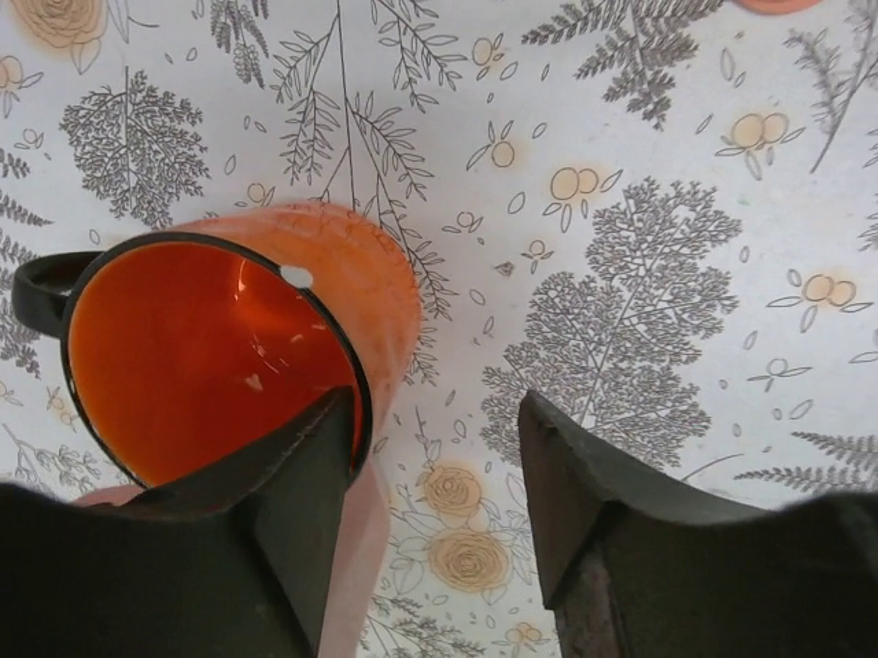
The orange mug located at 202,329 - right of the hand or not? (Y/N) N
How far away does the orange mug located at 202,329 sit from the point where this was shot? about 7.8 inches
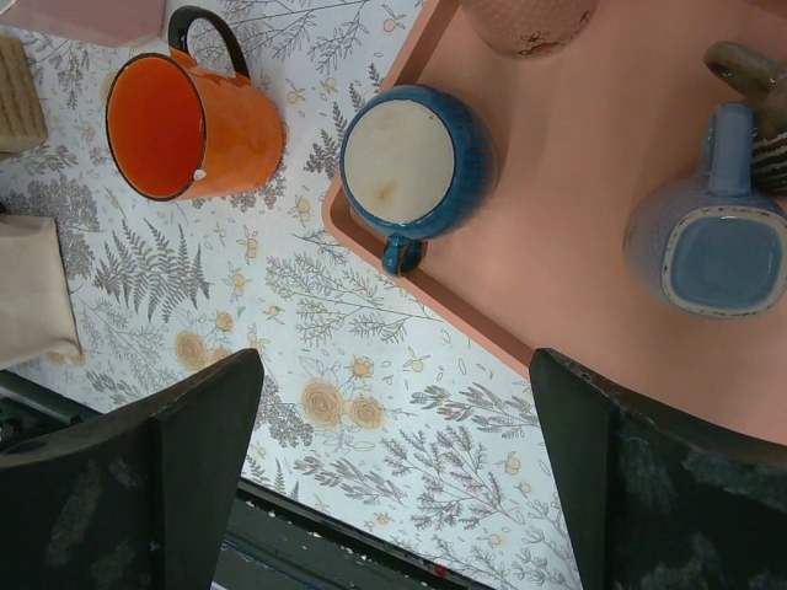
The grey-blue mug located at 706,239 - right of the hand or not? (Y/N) Y
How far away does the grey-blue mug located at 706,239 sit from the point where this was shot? about 7.2 inches
